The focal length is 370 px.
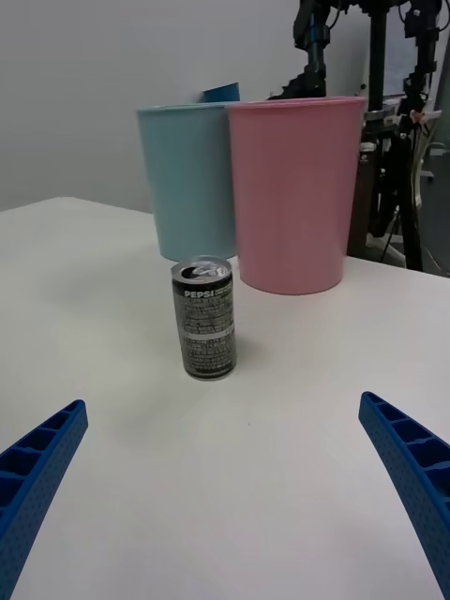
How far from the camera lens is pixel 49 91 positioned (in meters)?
1.415

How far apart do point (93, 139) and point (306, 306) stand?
1.521 metres

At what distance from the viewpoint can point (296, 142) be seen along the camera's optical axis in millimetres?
383

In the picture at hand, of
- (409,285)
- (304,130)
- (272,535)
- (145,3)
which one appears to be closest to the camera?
(272,535)

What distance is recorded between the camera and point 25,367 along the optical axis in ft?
1.229

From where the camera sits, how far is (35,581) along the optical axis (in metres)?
0.204

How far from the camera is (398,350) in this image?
0.365m

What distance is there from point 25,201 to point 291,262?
1.376 meters

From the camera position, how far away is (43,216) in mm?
876

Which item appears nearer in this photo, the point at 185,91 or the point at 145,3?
the point at 145,3

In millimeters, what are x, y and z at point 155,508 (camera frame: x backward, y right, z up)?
(-237, -43, -134)

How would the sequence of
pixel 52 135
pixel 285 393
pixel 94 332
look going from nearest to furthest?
pixel 285 393
pixel 94 332
pixel 52 135

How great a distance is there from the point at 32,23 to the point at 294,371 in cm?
162.9

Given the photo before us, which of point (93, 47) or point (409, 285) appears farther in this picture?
point (93, 47)

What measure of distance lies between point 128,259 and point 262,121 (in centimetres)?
32.4

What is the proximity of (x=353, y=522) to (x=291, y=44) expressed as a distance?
299.6 cm

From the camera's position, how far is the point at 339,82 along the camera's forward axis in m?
3.147

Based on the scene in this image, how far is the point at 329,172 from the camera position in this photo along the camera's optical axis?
40.2cm

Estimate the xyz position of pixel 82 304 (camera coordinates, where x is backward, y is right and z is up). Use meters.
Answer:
(-0.485, -0.182, -0.002)

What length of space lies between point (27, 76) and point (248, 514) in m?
1.651

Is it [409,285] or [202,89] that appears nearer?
[409,285]

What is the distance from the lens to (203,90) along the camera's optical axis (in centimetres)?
202.2

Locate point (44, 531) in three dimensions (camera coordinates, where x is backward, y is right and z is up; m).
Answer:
(-0.228, -0.111, -0.143)
